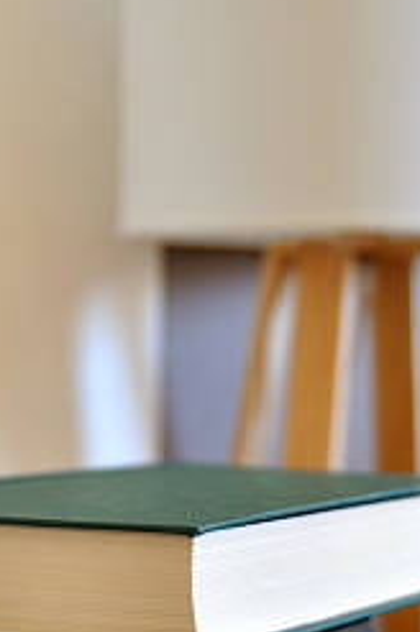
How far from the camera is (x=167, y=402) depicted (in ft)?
4.22

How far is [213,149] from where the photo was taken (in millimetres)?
1048

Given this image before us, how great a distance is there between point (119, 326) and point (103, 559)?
660mm

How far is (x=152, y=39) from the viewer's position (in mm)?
1084

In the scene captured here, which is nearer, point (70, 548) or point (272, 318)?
point (70, 548)

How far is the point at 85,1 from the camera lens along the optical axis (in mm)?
1252

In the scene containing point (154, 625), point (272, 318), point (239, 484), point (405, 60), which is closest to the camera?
point (154, 625)

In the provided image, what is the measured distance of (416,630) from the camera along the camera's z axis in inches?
46.6

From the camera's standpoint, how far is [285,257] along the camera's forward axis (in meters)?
1.19

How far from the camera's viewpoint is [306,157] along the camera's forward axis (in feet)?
3.35

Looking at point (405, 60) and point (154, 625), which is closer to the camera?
point (154, 625)

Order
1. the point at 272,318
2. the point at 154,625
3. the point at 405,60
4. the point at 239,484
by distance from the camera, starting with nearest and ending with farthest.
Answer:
1. the point at 154,625
2. the point at 239,484
3. the point at 405,60
4. the point at 272,318

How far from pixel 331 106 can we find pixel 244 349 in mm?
335

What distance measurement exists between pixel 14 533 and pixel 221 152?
1.52 ft

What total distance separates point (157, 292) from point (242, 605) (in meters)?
0.68

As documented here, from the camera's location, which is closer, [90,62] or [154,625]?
[154,625]

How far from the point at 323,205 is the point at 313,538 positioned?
39 centimetres

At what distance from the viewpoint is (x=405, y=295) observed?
1.21m

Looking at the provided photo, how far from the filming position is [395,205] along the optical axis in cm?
102

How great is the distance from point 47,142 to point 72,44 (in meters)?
0.07

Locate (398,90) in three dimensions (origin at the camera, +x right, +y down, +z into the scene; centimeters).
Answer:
(11, -13, 102)

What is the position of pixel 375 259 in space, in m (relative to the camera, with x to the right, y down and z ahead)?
(0.12, -0.04, 1.21)

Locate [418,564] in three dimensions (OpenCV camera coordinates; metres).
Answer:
(0.09, 0.11, 0.75)
